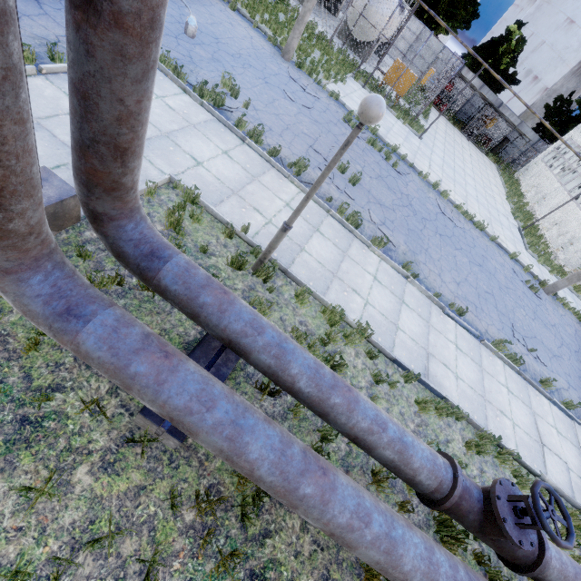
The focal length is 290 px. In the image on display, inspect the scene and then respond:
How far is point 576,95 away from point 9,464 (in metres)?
93.3

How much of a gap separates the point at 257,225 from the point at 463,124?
3554 cm

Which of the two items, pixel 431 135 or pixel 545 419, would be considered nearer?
pixel 545 419

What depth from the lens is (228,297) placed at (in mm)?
3514

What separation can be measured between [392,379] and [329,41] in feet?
71.4

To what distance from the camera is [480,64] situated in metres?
31.2

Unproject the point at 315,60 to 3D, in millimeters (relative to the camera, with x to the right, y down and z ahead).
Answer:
(1290, -11889, 15008)

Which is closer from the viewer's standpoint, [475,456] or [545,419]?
[475,456]

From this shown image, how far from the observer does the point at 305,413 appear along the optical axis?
184 inches

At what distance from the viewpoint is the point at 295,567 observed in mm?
3531

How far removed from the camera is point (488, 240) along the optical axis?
14898 mm

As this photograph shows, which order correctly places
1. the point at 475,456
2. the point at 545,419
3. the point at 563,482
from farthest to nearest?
the point at 545,419 > the point at 563,482 > the point at 475,456

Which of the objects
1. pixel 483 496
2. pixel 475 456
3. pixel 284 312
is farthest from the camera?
pixel 475 456

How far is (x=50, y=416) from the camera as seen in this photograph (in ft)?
10.3

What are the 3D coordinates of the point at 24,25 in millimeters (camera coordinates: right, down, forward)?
(-5524, -5505, 6043)

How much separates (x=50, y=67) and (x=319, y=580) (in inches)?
376

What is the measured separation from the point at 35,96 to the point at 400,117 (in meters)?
19.2

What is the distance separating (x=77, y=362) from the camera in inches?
138

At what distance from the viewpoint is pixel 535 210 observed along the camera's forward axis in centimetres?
2452

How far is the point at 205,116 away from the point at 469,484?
937 cm

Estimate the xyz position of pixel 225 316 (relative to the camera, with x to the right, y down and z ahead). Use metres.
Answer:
(-0.76, 0.30, 3.41)

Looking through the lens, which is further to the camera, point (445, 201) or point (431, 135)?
point (431, 135)

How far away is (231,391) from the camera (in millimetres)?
3018
